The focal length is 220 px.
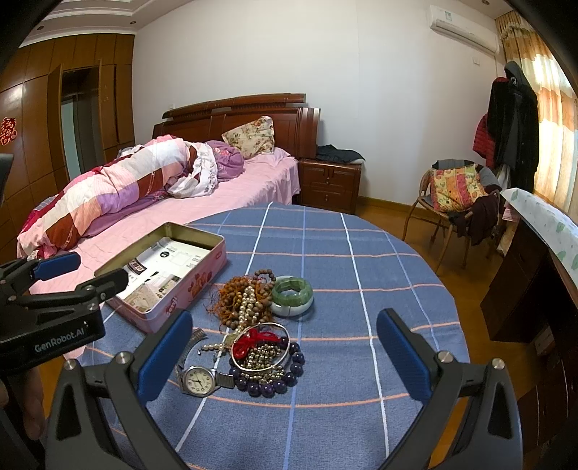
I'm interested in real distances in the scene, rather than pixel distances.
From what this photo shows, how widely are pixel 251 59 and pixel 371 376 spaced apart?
2.581 meters

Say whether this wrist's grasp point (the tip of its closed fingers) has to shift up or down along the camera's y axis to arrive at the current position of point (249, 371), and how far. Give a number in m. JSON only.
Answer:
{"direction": "down", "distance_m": 0.091}

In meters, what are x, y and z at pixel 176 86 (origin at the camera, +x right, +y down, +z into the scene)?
(-1.306, -1.988, 1.986)

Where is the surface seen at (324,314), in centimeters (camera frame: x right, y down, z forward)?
(5.8, 9.2, 28.8)

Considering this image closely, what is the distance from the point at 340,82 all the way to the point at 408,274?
205.4 cm

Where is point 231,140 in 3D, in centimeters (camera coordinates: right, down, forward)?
(-45.5, -95.6, 179.9)

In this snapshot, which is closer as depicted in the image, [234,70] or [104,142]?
[234,70]

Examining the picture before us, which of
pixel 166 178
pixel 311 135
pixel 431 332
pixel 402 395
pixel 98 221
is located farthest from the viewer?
pixel 311 135

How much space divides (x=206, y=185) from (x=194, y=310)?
96.1 centimetres

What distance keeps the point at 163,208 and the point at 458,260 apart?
2.033 m

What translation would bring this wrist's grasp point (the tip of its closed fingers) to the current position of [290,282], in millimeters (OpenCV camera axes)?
(11, 17, 200)

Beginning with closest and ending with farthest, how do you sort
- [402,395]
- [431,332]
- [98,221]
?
[402,395] → [431,332] → [98,221]

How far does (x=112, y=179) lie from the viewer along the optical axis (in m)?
0.812

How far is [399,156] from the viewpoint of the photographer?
180.0 centimetres

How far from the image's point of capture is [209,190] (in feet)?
3.666

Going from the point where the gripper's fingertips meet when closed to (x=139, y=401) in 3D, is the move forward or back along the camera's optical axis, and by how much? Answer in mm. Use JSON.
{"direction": "back", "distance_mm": 86}

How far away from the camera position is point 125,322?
246mm

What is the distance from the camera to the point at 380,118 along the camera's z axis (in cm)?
167.2

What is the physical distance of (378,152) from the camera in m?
1.851

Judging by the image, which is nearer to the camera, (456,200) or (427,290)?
(427,290)

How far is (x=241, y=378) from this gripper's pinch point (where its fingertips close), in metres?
0.132

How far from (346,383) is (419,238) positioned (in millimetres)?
1801

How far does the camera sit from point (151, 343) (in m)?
0.071

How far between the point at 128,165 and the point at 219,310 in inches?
40.12

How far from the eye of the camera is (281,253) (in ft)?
1.345

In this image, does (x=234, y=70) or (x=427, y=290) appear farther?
(x=234, y=70)

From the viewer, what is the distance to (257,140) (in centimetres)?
171.4
